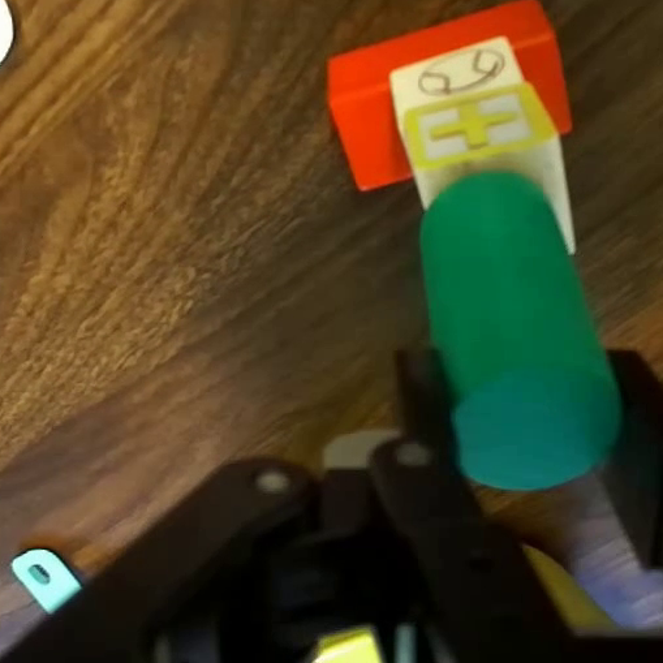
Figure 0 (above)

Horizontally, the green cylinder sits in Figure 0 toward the right.
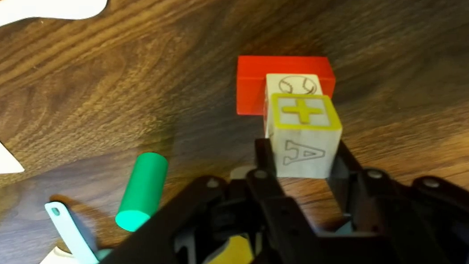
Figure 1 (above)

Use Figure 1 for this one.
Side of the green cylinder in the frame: left.
